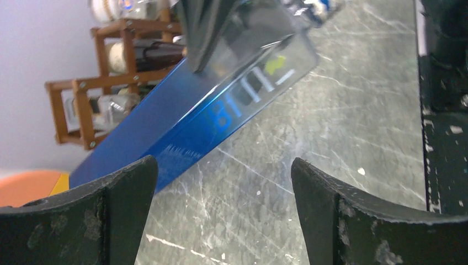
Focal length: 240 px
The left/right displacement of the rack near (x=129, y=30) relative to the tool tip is 20.1 cm left.
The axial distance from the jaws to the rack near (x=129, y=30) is 36.7 cm.
